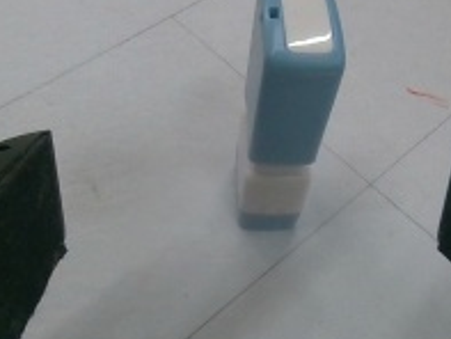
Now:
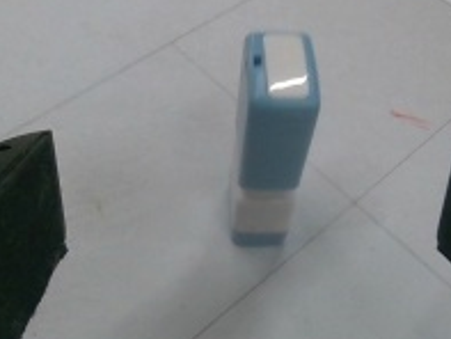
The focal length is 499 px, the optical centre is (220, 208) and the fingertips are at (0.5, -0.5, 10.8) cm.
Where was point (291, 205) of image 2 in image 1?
[307, 182]
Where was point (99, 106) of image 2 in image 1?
[95, 81]
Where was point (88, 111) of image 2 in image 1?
[82, 86]
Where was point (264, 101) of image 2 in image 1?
[282, 58]
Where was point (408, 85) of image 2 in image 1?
[425, 62]
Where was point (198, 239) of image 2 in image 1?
[201, 222]
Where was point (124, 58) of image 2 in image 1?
[122, 31]
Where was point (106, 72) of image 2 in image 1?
[102, 45]
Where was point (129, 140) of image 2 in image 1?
[127, 117]
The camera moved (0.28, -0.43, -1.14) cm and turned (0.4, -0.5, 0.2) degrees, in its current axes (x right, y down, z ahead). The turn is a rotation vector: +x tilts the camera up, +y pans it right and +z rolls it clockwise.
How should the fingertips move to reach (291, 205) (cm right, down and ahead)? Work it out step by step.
In image 1: (307, 182)
Lens distortion: small
With the camera's turn undone = (307, 182) rotated by (-0.4, 0.5, -0.2) degrees = (311, 185)
Shift in x = 311 - 291 = 20 px
Pixels from centre = 311 - 220 = 91 px
Depth = (focal length · move right - pixels from centre · move ahead) / shift = (499 · 0.28 - 91 · (-1.14)) / 20 = (139.72 - (-103.74)) / 20 = 243.46 / 20 = 12.2 cm
Right of the camera = (x - centre x) · depth / focal length = (291 - 220) · 12.2 / 499 = 1.7 cm
Down from the camera = (y - centre y) · depth / focal length = (205 - 208) · 12.2 / 499 = -0.1 cm
Offset = (right, down, depth) - fingertips = (1.7, -0.1, 12.2) - (0.5, -0.5, 10.8) = (1.2, 0.4, 1.4) cm
Would closing now pinch that exact spot? maybe
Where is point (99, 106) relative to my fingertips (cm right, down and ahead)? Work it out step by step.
In image 1: (95, 81)
Lens distortion: small
With the camera's turn undone = (95, 81) rotated by (-0.4, 0.5, -0.2) degrees = (99, 85)
Shift in y = 85 - 106 = -21 px
Pixels from centre = 85 - 208 = -123 px
Depth = (focal length · move down - pixels from centre · move ahead) / shift = (499 · (-0.43) - (-123) · (-1.14)) / (-21) = (-214.57 - 140.22) / (-21) = -354.79 / (-21) = 16.9 cm
Right of the camera = (x - centre x) · depth / focal length = (99 - 220) · 16.9 / 499 = -4.1 cm
Down from the camera = (y - centre y) · depth / focal length = (106 - 208) · 16.9 / 499 = -3.5 cm
Offset = (right, down, depth) - fingertips = (-4.1, -3.5, 16.9) - (0.5, -0.5, 10.8) = (-4.6, -3.0, 6.1) cm
Would closing now pinch that exact spot? no
